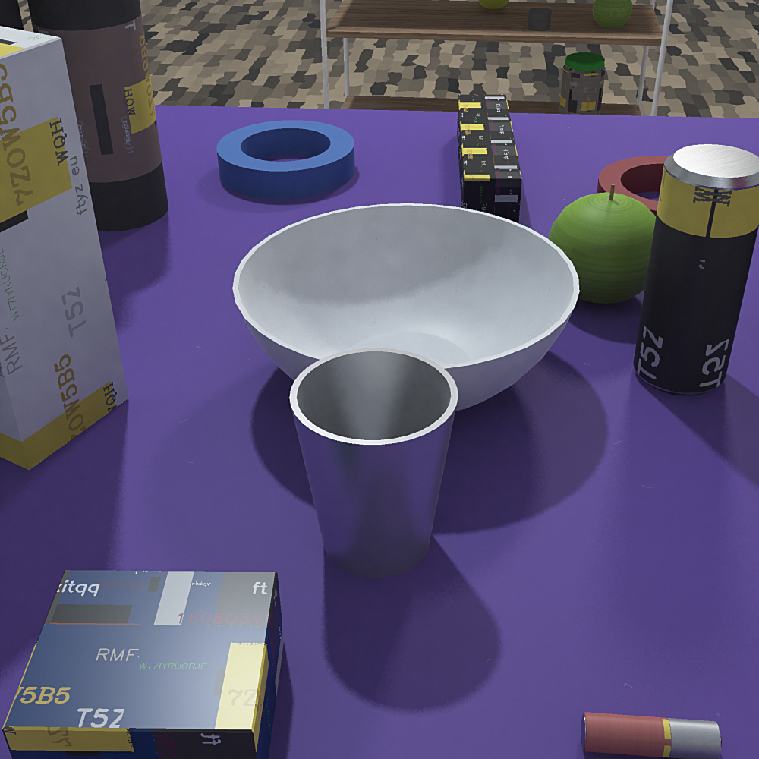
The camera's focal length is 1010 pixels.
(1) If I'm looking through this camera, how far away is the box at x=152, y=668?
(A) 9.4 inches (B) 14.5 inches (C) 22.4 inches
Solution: B
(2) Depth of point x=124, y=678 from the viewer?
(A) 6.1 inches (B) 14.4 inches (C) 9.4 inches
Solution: B
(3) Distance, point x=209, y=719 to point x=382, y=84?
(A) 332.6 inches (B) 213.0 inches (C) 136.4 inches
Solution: C
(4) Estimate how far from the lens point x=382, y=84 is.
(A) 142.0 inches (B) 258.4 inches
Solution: A
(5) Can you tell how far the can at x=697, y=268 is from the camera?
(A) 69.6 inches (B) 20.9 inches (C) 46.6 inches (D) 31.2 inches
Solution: B
